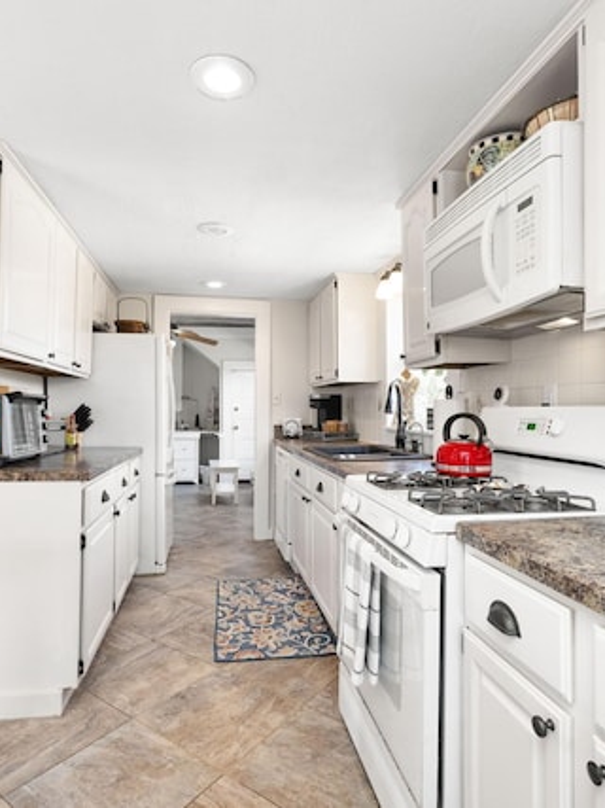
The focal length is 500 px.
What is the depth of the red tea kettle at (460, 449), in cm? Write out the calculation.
Opposite edges: (463, 411), (463, 477)
True span ≈ 23.5 cm
Apparent span = 477 - 411 = 66 px
Distance from the camera = focal length * true span / apparent span = 500 * 23.5 / 66 = 178.0 cm
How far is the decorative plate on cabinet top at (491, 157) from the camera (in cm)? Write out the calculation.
Opposite edges: (466, 177), (522, 132)
True span ≈ 23.9 cm
Apparent span = sqrt((522 - 466)^2 + (177 - 132)^2) = 72 px
Distance from the camera = focal length * true span / apparent span = 500 * 23.9 / 72 = 166.0 cm
